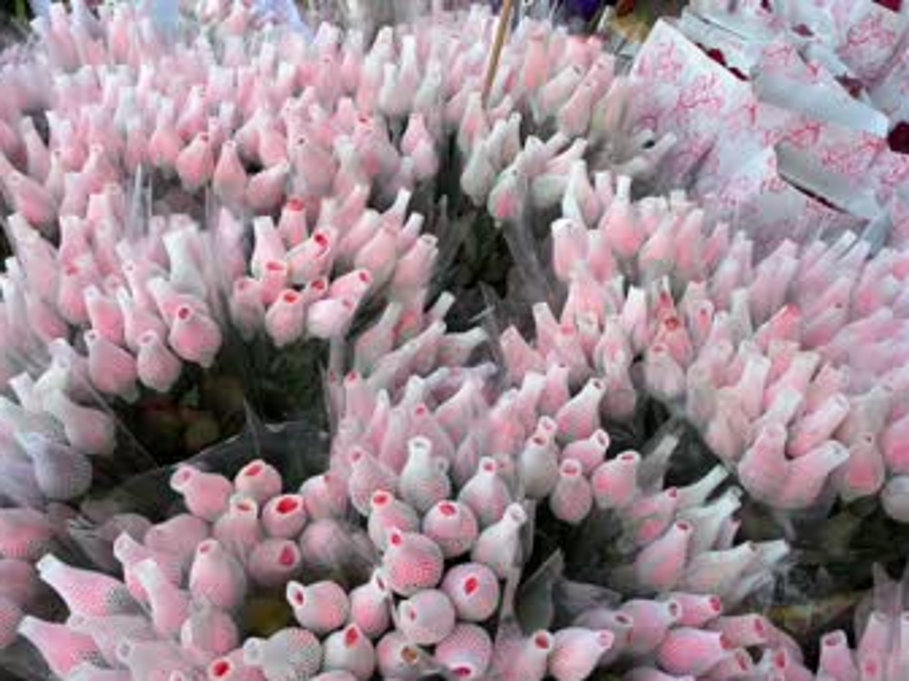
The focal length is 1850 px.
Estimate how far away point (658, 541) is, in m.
1.081
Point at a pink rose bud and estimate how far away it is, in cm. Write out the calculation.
Location: (85, 590)
Opposite edges: (39, 568), (136, 609)
Size in pixels = √((136 − 39)² + (609 − 568)²) = 105 px
Physical size ≈ 5.8 cm
Depth = focal length × physical size ÷ size in pixels = 1850 × 5.8 ÷ 105 = 102.2 cm
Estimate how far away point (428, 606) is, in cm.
100.5
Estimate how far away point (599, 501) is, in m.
1.108
